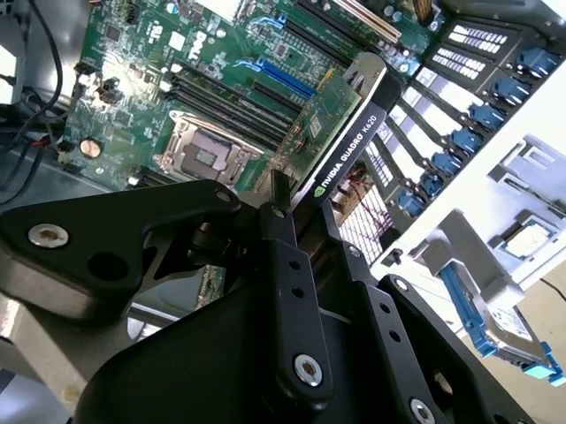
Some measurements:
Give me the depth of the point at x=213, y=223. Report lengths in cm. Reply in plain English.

The point at x=213, y=223 lies at roughly 10.3 cm from the camera.

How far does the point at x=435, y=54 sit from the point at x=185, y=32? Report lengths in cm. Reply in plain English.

The point at x=435, y=54 lies at a distance from the point at x=185, y=32 of about 22.9 cm.

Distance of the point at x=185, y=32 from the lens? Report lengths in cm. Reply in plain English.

The z-distance from the camera to the point at x=185, y=32 is 31.7 cm.

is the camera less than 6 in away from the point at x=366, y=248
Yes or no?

No

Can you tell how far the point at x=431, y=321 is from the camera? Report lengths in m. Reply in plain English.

From the lens, the point at x=431, y=321 is about 0.099 m away.

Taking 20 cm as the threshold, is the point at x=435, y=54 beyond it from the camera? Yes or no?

Yes

